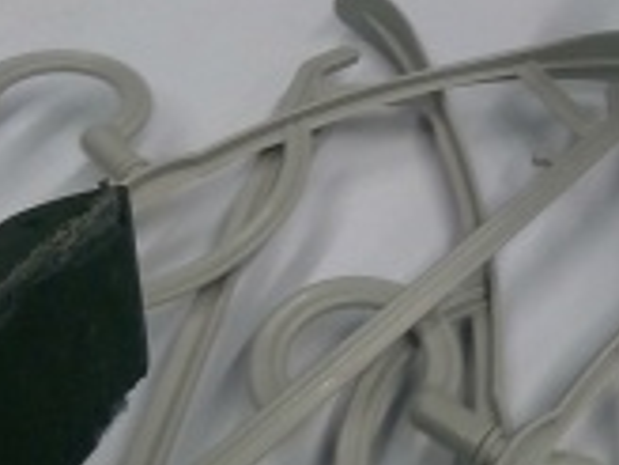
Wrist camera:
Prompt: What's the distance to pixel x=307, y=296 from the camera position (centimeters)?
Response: Close to 27 cm.

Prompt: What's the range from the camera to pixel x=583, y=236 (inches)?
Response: Depth: 12 in.

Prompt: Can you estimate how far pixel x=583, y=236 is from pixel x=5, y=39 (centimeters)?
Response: Approximately 27 cm.

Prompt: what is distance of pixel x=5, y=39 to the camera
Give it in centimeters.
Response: About 39 cm from the camera.

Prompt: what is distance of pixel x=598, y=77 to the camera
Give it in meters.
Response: 0.35 m or so.

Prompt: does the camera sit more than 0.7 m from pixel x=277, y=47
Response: nope

